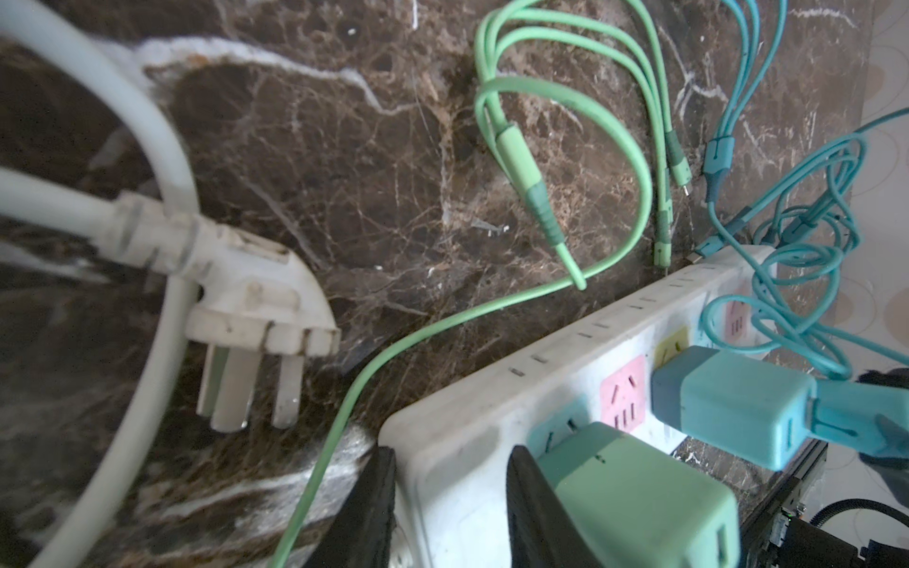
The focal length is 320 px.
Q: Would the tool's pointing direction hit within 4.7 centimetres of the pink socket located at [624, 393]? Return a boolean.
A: false
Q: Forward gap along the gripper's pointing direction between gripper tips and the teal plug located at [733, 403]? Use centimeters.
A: 3.4
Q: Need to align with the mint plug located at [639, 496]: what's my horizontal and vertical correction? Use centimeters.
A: right 5.3, down 0.3
